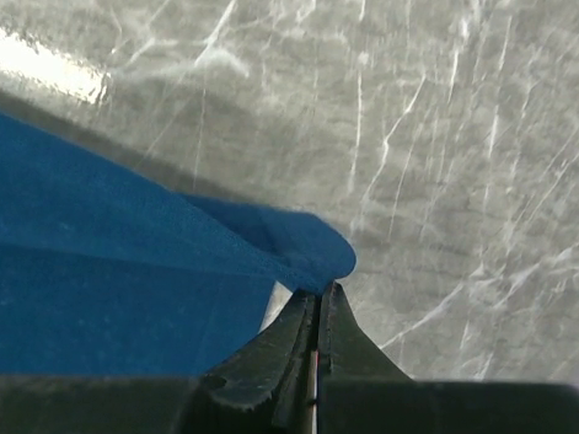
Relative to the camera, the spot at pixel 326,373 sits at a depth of 7.9 cm.
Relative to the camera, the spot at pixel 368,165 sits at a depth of 23.7 cm.
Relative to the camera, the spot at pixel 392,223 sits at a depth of 24.3 cm.
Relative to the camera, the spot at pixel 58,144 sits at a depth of 21.6 cm.
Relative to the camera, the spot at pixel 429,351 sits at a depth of 25.5 cm.
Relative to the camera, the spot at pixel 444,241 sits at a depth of 24.7 cm.
